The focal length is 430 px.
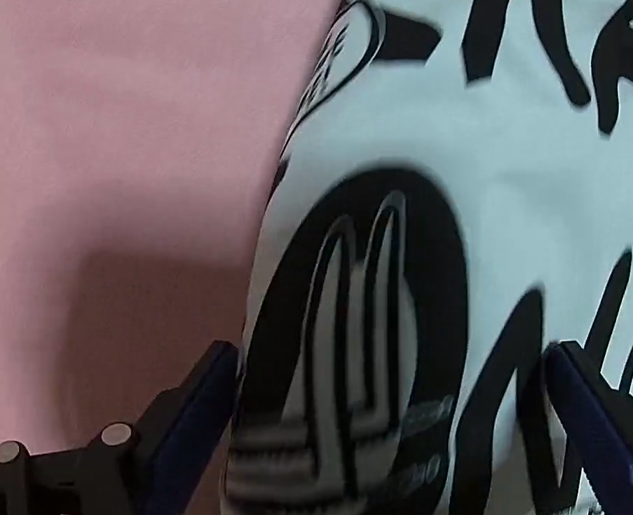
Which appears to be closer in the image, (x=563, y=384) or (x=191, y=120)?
(x=563, y=384)

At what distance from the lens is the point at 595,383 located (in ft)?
0.285

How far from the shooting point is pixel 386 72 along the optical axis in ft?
0.373

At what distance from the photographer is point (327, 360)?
10.2 centimetres

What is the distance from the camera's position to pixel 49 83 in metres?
0.130

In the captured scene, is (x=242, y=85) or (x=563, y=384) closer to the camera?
(x=563, y=384)

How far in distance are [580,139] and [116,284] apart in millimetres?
163

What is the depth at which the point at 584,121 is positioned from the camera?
122 millimetres

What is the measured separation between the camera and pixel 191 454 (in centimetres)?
8.8

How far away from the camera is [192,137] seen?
141mm

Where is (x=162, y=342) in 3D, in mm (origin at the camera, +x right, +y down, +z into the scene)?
(-53, 29, 138)

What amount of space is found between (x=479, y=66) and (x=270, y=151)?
0.245ft

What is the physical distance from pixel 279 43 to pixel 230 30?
0.019 metres

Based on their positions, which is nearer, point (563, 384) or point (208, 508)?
point (563, 384)

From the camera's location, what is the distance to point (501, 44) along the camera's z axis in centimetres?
11.6

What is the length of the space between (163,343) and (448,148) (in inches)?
4.28

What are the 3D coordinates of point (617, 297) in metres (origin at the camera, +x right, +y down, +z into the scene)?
(0.108, 0.017, 0.130)

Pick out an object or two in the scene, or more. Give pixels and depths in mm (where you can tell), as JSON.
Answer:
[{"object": "folded white garment", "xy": [519, 205]}, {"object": "pink blanket", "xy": [63, 51], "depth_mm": 130}]
